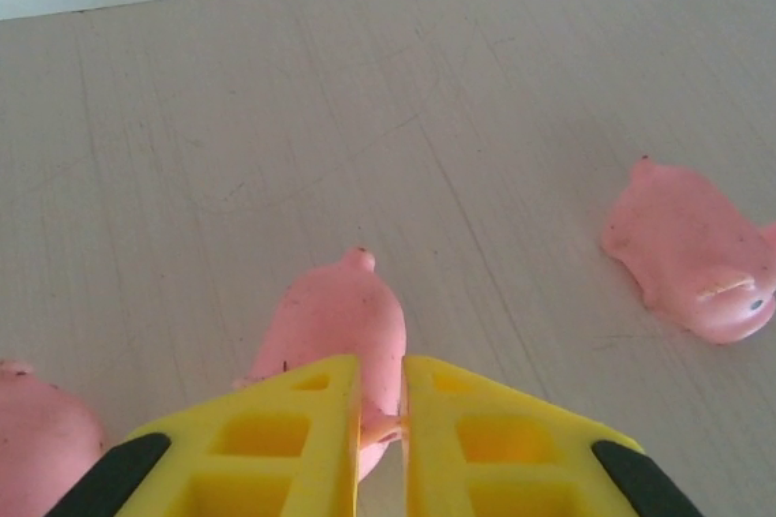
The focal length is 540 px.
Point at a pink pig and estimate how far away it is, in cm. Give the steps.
Position in the image: (704, 266)
Opposite edges: (668, 317), (721, 194)
Span in pixels = √((721 − 668)² + (317 − 194)²) = 134 px
Physical span ≈ 3.3 cm
Distance from the camera = focal length × physical span / span in pixels = 540 × 3.3 / 134 = 13.3 cm
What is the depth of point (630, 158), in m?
0.165
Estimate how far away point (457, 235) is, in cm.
14.4
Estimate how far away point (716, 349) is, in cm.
14.1
